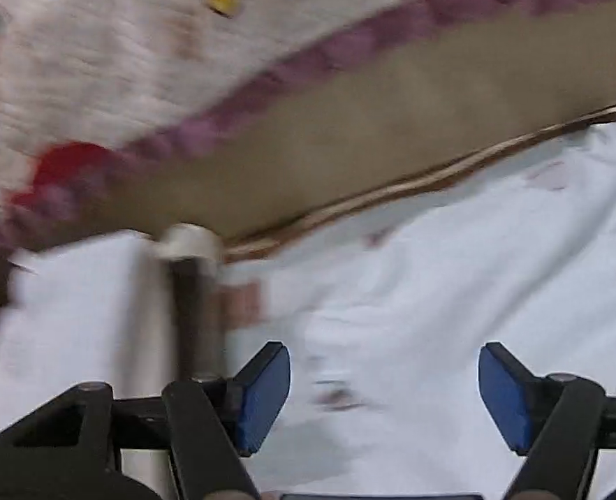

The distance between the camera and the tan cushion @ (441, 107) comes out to 56 cm.
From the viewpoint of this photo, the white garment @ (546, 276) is 44 cm away.
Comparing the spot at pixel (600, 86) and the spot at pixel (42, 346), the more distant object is the spot at pixel (600, 86).
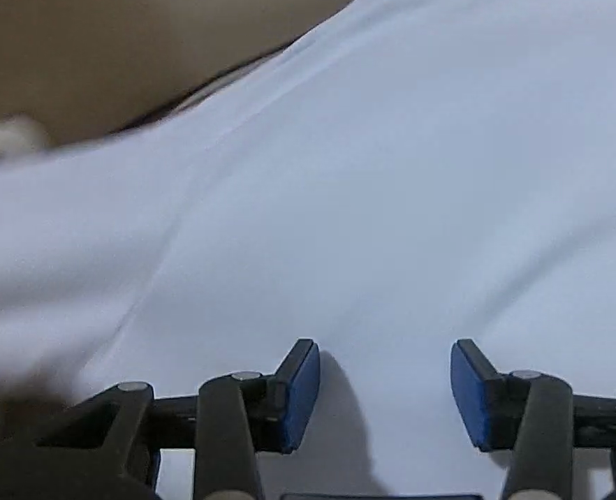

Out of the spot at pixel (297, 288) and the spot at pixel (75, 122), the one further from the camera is the spot at pixel (75, 122).
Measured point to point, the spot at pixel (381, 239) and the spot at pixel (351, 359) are 4 cm apart.
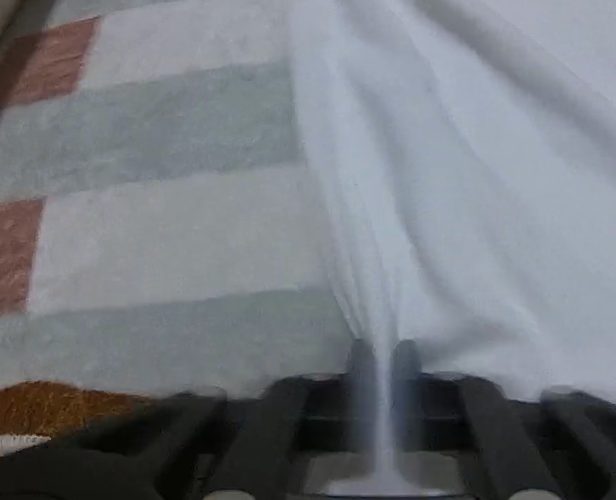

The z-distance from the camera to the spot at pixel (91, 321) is 17 cm.
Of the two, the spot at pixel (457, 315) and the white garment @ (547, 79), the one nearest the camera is the spot at pixel (457, 315).
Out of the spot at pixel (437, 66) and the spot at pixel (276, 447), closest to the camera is the spot at pixel (276, 447).
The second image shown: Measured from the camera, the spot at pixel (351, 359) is 15 cm away.
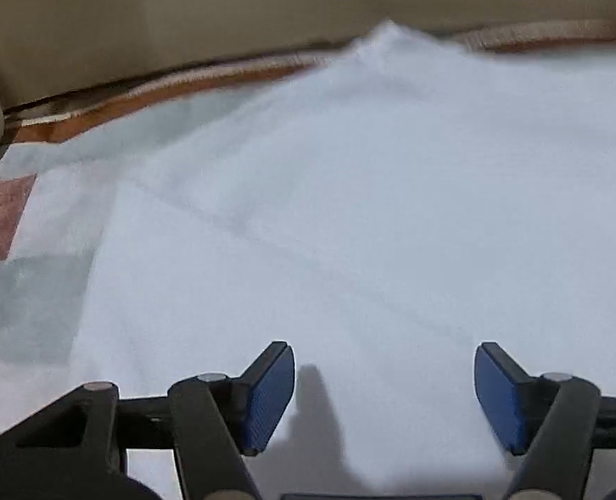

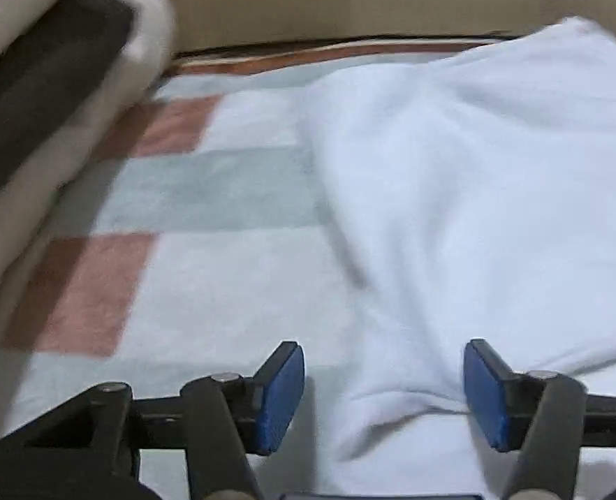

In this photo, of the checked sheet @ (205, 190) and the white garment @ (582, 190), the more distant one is the checked sheet.
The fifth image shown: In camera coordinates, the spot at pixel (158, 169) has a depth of 26 cm.
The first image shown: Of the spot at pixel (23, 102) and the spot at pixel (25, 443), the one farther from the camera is the spot at pixel (23, 102).
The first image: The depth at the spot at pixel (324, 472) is 43 cm.
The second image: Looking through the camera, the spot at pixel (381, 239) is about 16 cm away.
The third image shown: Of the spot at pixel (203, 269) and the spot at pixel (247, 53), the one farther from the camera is the spot at pixel (247, 53).
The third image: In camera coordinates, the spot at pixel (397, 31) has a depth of 22 cm.
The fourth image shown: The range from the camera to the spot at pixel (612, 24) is 25 cm.
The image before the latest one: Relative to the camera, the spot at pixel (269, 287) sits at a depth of 19 cm.
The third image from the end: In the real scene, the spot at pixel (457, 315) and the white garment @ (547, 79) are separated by 12 cm, point to point.
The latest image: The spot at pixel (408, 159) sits 21 cm from the camera.
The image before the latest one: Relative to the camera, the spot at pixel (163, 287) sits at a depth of 21 cm.
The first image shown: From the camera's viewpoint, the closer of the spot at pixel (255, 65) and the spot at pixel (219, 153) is the spot at pixel (255, 65).
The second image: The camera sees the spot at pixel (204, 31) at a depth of 36 cm.
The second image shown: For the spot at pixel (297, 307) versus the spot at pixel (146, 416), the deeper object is the spot at pixel (297, 307).
